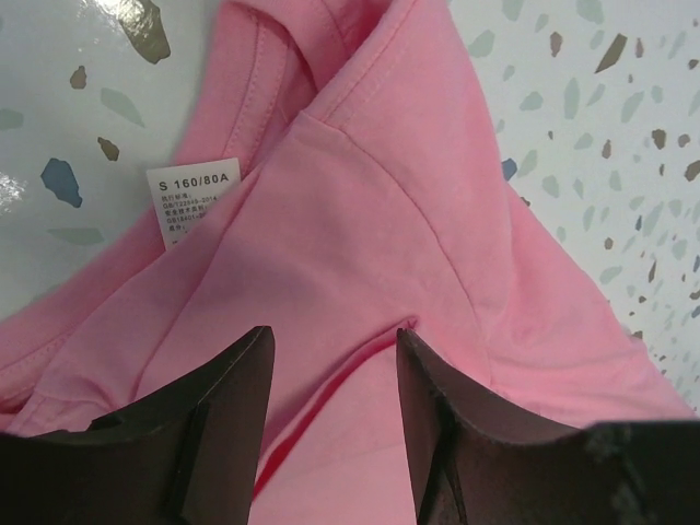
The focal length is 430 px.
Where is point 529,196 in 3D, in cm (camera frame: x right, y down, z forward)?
(9.6, -3.9, 23.5)

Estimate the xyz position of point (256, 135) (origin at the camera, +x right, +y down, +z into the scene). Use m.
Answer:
(-0.036, -0.047, 0.153)

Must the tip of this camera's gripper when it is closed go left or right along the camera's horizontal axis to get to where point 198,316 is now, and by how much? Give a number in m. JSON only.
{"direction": "left", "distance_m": 0.052}

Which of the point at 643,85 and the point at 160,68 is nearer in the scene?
the point at 160,68

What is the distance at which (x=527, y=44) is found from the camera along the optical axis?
202mm

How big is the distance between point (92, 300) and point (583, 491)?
0.516 feet

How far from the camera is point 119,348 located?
15.3cm

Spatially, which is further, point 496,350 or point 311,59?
point 496,350

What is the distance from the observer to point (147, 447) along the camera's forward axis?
57 mm

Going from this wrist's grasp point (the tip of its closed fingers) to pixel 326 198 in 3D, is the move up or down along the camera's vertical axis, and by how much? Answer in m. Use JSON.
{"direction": "up", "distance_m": 0.049}

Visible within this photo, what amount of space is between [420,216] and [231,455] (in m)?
0.11

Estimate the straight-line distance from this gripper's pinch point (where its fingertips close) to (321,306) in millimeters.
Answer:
33

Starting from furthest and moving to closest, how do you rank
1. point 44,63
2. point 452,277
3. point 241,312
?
point 452,277 > point 241,312 > point 44,63

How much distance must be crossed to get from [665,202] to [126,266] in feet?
1.12

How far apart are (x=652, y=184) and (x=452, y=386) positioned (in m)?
0.28

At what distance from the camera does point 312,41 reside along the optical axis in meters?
0.14

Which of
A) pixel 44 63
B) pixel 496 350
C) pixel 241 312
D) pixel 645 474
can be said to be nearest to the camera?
pixel 645 474

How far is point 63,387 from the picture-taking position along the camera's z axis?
14.3cm

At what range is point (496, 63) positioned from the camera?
0.20m

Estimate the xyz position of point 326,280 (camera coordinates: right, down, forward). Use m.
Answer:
(-0.013, 0.006, 0.176)

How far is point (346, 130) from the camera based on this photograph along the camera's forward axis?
143 mm

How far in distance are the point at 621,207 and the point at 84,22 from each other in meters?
0.30

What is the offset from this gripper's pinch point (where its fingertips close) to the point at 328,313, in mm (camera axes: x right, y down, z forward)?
(-4, -4, 35)

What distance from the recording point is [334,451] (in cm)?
21.6

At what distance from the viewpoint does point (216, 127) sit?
14.7 cm

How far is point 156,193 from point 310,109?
0.06 meters

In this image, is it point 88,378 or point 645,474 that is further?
point 88,378
